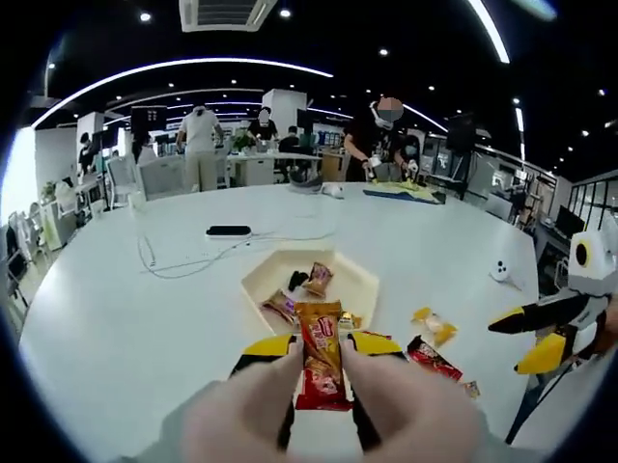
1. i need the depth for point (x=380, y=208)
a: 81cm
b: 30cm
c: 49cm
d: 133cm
a
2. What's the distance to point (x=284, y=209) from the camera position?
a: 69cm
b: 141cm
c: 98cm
a
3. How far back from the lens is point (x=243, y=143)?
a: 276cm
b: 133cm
a
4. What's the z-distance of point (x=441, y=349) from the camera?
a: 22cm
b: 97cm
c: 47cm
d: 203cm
a
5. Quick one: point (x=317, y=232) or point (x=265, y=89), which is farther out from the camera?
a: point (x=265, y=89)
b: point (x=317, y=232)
a
